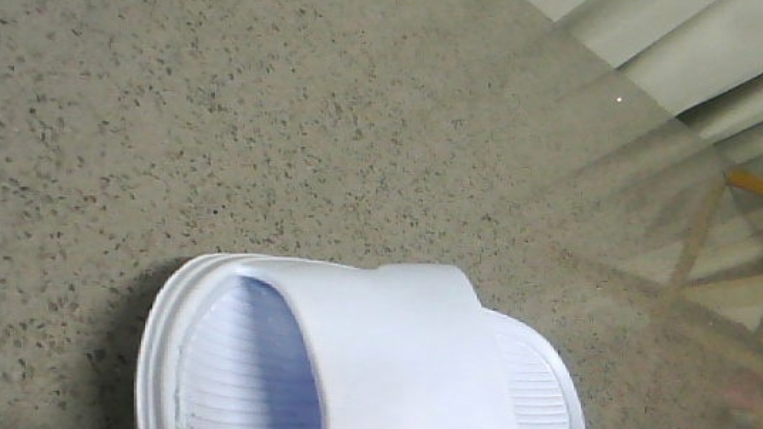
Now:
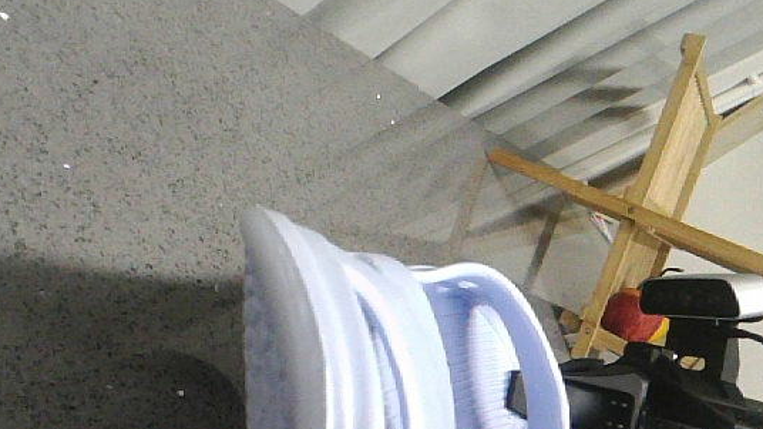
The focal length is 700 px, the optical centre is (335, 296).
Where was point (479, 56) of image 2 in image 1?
[724, 73]
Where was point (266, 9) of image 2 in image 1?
[526, 11]
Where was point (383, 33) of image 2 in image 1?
[629, 43]
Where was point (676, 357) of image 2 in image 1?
out of view
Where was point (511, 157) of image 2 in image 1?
[760, 182]
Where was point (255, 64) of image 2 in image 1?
[516, 51]
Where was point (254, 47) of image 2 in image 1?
[515, 38]
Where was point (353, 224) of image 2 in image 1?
[593, 196]
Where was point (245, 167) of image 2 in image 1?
[505, 126]
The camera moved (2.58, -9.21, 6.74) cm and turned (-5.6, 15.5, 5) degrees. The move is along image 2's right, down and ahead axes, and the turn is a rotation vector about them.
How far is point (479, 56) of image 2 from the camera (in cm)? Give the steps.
Match in image 1: (724, 73)
Lens distortion: small
Corrected for the turn = (724, 73) rotated by (5.6, -15.5, -5) degrees = (492, -2)
Disparity in y = -2 - 56 = -58 px
Pixels from centre = -2 - 296 = -298 px
Depth = (focal length · move down - pixels from centre · move ahead) / disparity = (700 · (-9.21) - (-298) · 6.74) / (-58) = (-6447 - (-2008.52)) / (-58) = -4438.48 / (-58) = 76.5 cm
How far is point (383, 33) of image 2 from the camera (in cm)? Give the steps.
Match in image 1: (629, 43)
Lens distortion: small
Corrected for the turn = (629, 43) rotated by (5.6, -15.5, -5) degrees = (407, -33)
Disparity in y = -33 - 33 = -66 px
Pixels from centre = -33 - 296 = -329 px
Depth = (focal length · move down - pixels from centre · move ahead) / disparity = (700 · (-9.21) - (-329) · 6.74) / (-66) = (-6447 - (-2217.46)) / (-66) = -4229.54 / (-66) = 64.1 cm
